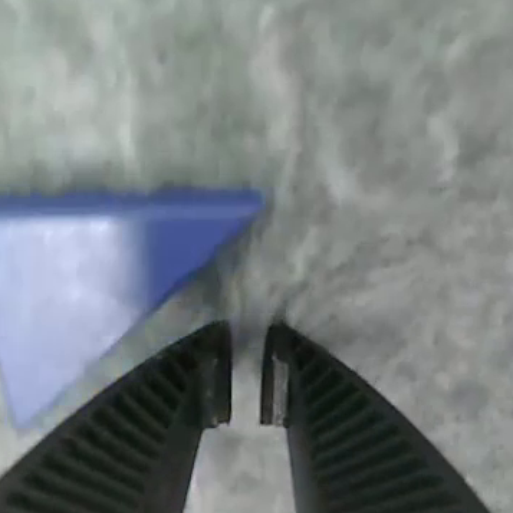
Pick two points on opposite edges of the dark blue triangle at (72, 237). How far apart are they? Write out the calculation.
Physical size: about 2.7 cm
Opposite edges: (32, 194), (145, 317)
Size in pixels = sqrt((145 - 32)^2 + (317 - 194)^2) = 167 px
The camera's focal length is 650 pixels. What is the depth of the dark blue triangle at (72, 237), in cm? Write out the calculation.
Depth = focal length * physical size / size in pixels = 650 * 2.7 / 167 = 10.5 cm
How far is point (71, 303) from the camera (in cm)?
10.8
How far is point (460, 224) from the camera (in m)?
0.108
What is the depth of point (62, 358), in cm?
11.3
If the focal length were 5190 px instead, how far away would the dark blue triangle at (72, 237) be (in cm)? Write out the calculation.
Depth = focal length * physical size / size in pixels = 5190 * 2.7 / 167 = 83.9 cm
